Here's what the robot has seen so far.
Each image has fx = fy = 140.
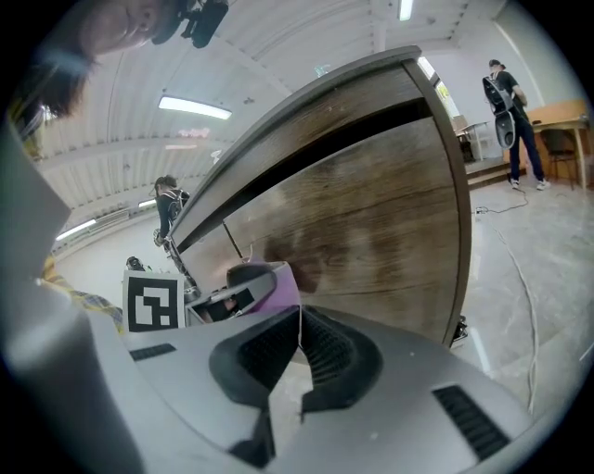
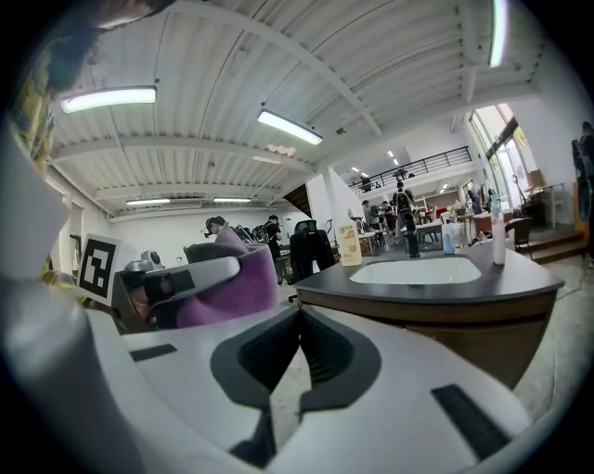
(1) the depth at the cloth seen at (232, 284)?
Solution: 157 millimeters
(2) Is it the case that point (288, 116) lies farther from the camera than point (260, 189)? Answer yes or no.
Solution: no
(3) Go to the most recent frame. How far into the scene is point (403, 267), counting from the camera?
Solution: 495 millimeters
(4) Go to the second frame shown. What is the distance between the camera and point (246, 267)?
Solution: 168 millimeters
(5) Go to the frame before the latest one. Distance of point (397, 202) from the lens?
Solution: 141 millimeters
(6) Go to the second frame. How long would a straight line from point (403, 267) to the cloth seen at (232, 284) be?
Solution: 613 millimeters
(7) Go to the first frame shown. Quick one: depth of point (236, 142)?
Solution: 179 millimeters
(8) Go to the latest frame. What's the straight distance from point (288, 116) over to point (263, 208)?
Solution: 3687 millimeters
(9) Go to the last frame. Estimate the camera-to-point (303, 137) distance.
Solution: 2070 millimeters
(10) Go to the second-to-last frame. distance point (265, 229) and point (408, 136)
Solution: 234 millimeters
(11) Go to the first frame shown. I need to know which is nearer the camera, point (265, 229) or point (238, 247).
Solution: point (265, 229)
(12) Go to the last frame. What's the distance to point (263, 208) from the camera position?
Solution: 5266 millimeters
